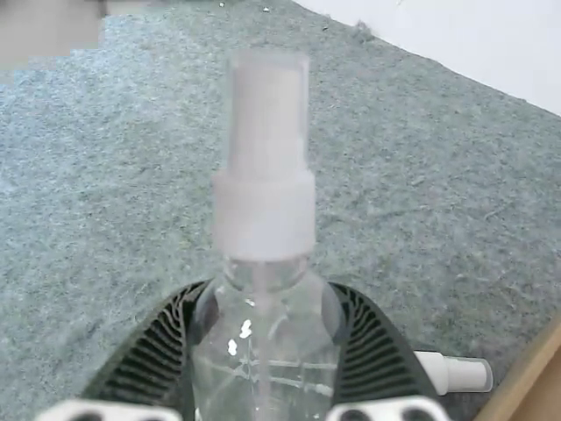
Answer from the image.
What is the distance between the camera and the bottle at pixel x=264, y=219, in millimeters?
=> Approximately 110 millimeters.
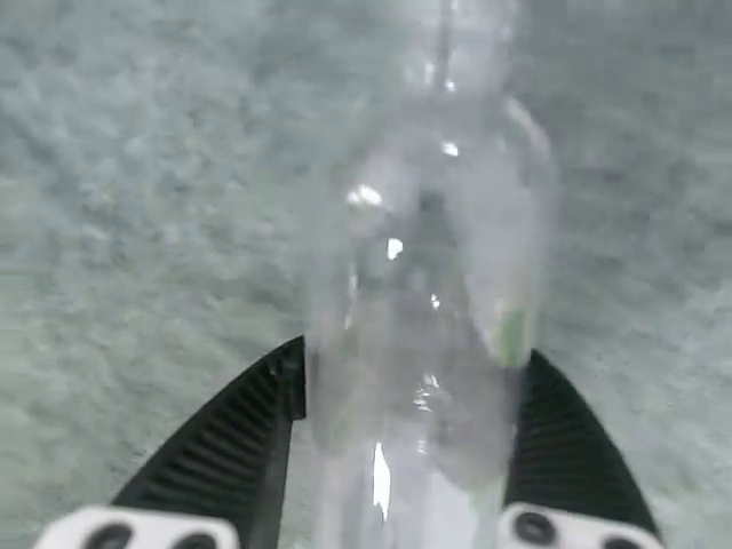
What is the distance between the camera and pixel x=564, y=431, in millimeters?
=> Approximately 97 millimeters.
